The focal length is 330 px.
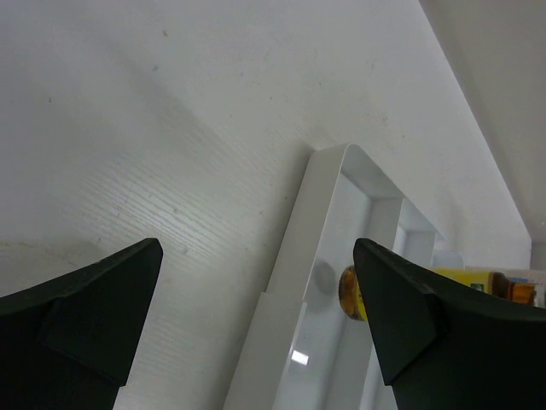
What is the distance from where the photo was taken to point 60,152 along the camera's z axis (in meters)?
0.164

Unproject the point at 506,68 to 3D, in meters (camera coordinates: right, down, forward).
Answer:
(0.369, -0.217, 0.506)

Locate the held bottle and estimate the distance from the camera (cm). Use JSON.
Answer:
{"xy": [349, 290], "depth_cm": 24.5}

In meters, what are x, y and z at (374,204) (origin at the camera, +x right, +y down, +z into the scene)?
(0.109, -0.005, 0.337)

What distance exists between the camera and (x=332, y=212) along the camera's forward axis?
0.298 meters

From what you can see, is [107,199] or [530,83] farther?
[530,83]

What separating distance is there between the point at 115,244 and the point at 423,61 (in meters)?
0.455

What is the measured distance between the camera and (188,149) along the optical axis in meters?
0.211

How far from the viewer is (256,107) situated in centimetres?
24.9

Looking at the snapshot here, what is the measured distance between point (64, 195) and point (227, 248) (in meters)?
0.103

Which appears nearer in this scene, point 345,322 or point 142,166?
point 142,166

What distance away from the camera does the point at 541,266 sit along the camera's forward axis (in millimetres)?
809

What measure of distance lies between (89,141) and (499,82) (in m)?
0.612

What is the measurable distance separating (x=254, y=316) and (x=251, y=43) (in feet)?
0.659

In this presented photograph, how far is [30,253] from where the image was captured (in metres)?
0.154

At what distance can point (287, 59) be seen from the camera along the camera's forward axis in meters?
0.274

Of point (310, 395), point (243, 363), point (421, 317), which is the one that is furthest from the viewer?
point (310, 395)

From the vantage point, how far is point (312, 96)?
0.292 metres
